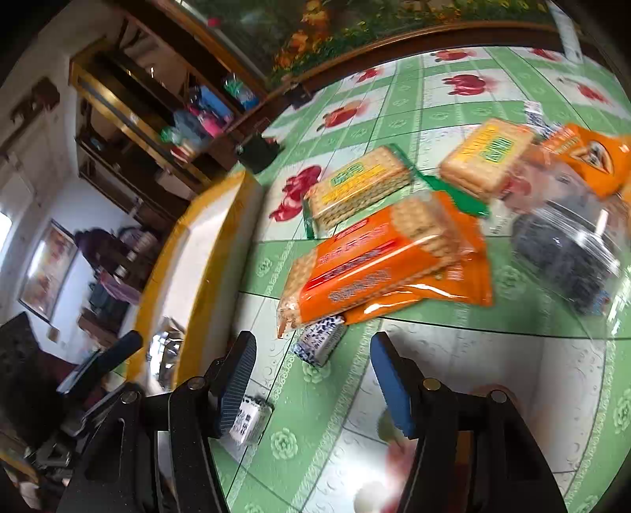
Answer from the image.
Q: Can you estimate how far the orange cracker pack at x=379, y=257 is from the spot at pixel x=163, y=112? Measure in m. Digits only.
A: 2.414
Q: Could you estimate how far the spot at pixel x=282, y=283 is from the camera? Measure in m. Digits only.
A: 0.204
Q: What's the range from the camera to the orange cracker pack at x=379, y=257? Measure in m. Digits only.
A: 0.112
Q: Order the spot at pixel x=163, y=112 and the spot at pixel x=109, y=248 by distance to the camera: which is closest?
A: spot at pixel x=163, y=112
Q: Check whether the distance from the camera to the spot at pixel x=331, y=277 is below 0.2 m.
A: yes
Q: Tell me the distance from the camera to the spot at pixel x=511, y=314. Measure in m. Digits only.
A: 0.092
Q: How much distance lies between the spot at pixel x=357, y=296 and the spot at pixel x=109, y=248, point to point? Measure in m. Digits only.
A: 3.092
